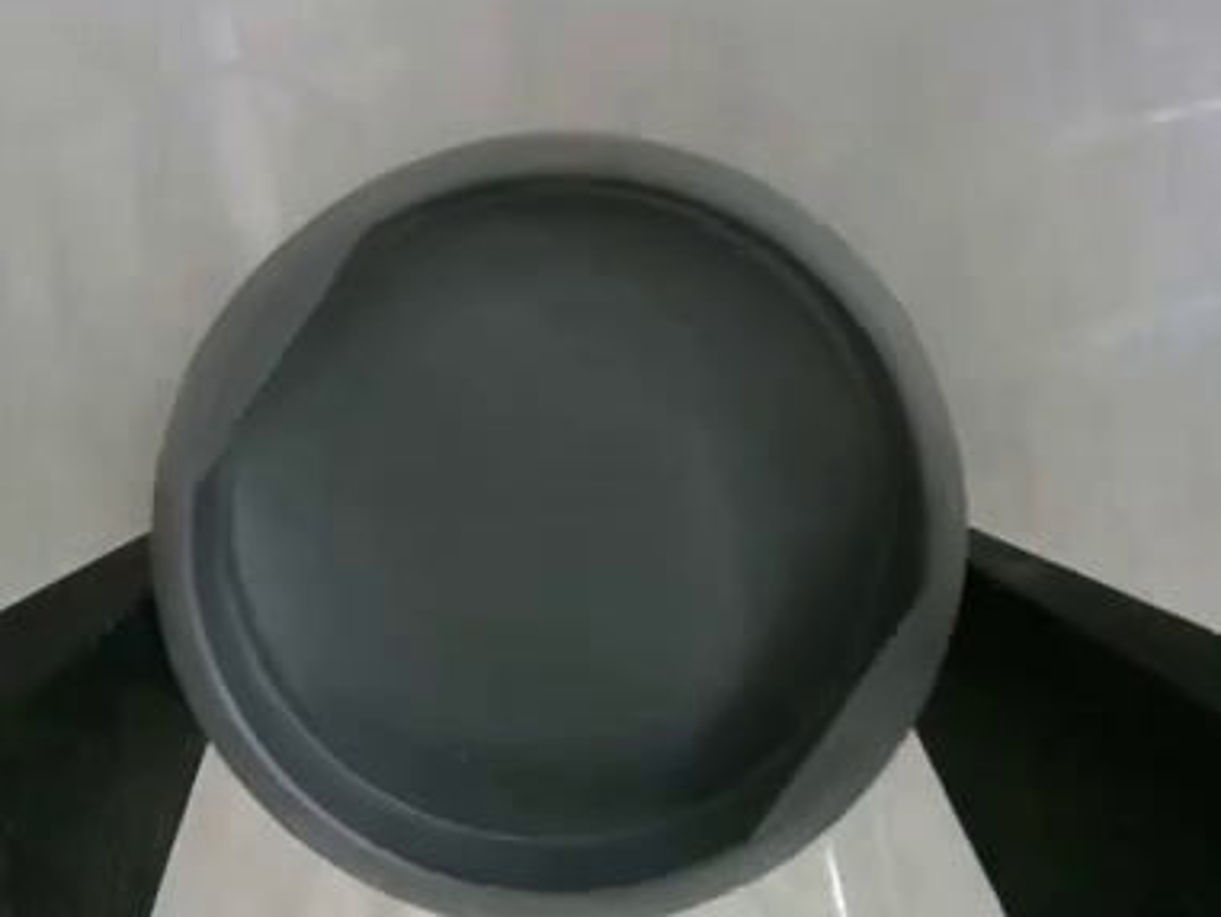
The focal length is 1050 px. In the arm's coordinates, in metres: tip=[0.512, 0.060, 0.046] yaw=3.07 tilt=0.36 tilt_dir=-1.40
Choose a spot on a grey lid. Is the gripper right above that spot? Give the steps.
Grey lid: at (562, 521)
Spot straight below the gripper: (579, 566)
Gap right in the image ≈ -0.001 m
Gap up in the image ≈ 0.007 m
Image right, in the arm's axes = (cos(yaw), sin(yaw)) = (cos(3.07), sin(3.07)) = (-0.997, 0.072)
Image up, in the arm's axes = (-sin(yaw), cos(yaw)) = (-0.072, -0.997)
Move = gap right * image right + gap up * image up = -0.001 * (-0.997, 0.072) + 0.007 * (-0.072, -0.997) = (0.000, -0.007) m
New position = tip + move = (0.512, 0.060) + (0.000, -0.007) = (0.512, 0.053) m
Length of the move = sqrt(0.000^2 + (-0.007)^2) = 0.007 m
Lined up (within 0.02 m)? 0.007 < 0.02, so yes
